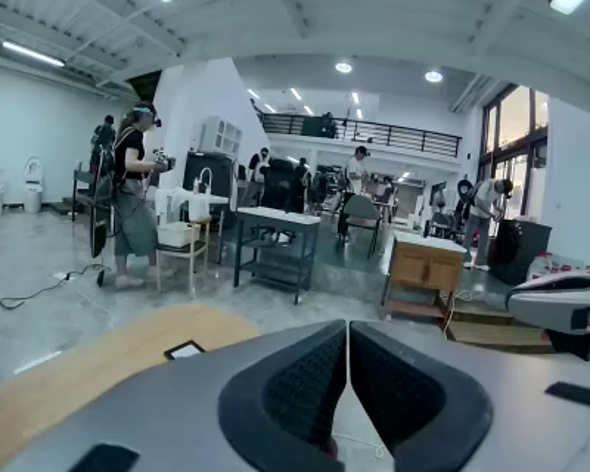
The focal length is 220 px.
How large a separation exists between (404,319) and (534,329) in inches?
52.23

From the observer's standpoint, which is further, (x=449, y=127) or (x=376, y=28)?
(x=449, y=127)

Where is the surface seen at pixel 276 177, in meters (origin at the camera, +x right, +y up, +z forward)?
(-0.291, 0.868, 3.299)

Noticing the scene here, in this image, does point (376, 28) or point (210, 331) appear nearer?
point (210, 331)

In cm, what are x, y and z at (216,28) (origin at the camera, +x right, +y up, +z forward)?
(-113.6, 253.6, 213.4)

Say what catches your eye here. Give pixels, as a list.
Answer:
- table (86,372)

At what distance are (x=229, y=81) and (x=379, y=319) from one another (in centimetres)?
515.9

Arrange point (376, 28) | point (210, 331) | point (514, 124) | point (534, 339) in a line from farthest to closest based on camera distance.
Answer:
1. point (514, 124)
2. point (376, 28)
3. point (534, 339)
4. point (210, 331)

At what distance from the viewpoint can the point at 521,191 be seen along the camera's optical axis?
3.089m

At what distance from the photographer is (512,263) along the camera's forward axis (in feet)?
6.510

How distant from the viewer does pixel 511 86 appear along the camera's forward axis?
3.118 m

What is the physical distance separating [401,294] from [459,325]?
640mm

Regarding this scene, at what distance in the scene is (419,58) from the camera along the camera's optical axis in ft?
5.330

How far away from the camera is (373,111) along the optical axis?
5177 mm

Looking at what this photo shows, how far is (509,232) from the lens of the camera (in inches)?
83.07

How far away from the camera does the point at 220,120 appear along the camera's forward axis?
159.57 inches

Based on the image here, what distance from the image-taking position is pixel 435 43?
57.93 inches

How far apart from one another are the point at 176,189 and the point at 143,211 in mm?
800
